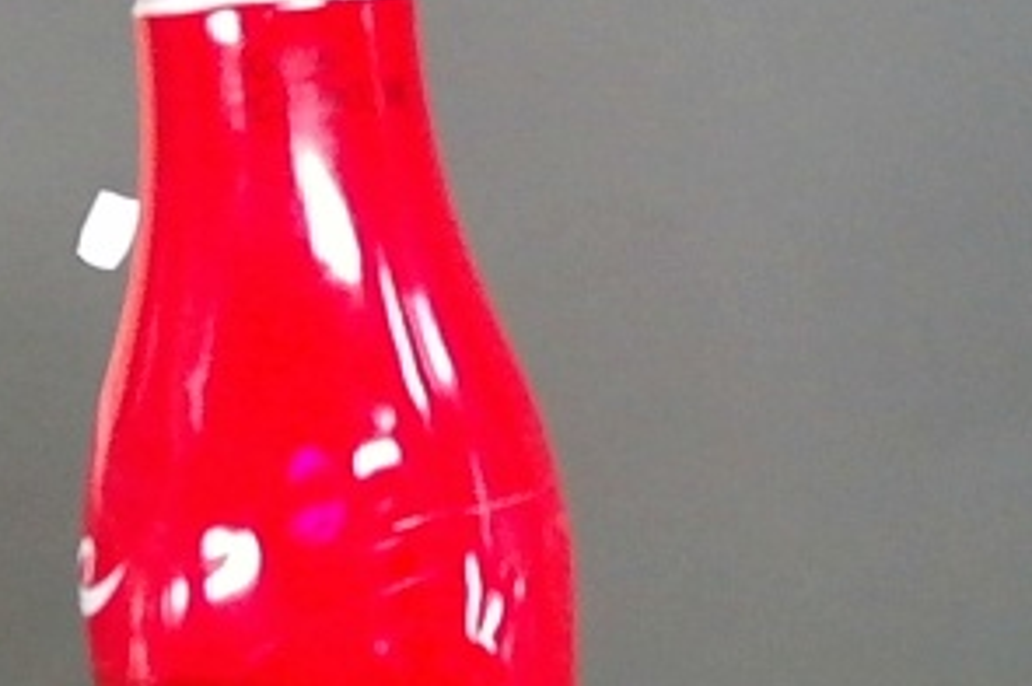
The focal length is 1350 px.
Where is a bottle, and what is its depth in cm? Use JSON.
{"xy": [327, 544], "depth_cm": 12.4}
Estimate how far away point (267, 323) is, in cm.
12.5
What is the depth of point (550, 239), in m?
0.549
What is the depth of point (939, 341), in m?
0.585
